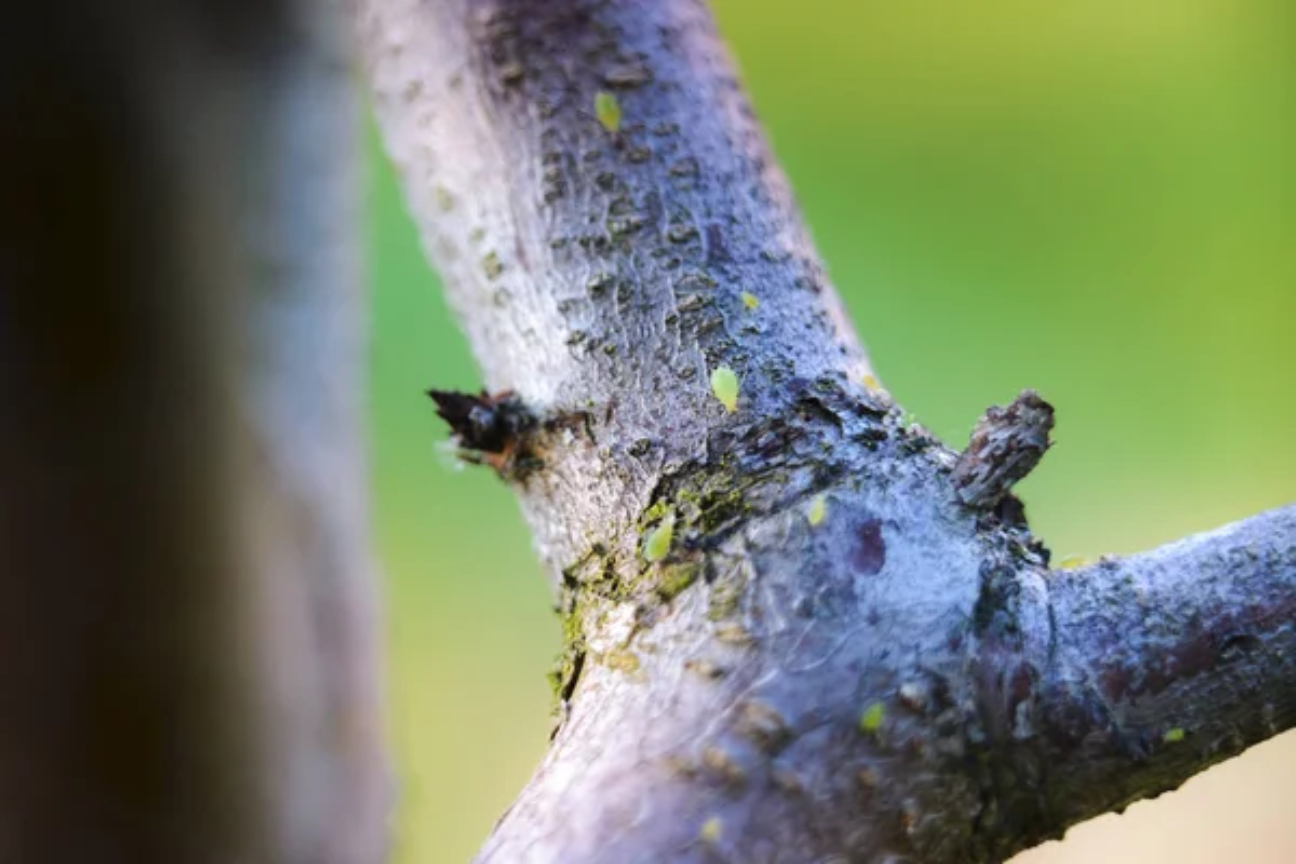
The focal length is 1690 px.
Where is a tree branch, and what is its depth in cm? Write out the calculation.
Position in the image: (1167, 664)
Endpoints: (1046, 817), (1294, 506)
Size in pixels = sqrt((1294 - 1046)^2 + (817 - 506)^2) = 398 px
Physical size: about 2.1 cm
Distance = focal length * physical size / size in pixels = 1690 * 2.1 / 398 = 8.9 cm
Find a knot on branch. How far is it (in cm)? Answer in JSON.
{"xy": [1003, 452], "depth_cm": 9.4}
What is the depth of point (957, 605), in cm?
9.1
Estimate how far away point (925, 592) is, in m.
0.091
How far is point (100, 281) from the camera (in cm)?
7.1
